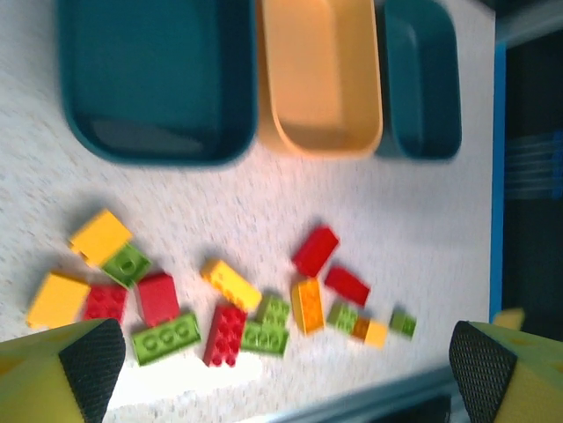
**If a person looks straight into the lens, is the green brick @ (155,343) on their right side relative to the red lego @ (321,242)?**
Yes.

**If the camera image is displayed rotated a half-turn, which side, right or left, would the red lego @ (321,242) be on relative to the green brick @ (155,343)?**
Left.

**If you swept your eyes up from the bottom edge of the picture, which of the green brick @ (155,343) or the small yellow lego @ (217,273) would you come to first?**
The green brick.

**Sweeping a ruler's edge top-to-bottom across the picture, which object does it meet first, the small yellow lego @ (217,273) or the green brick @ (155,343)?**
The small yellow lego.

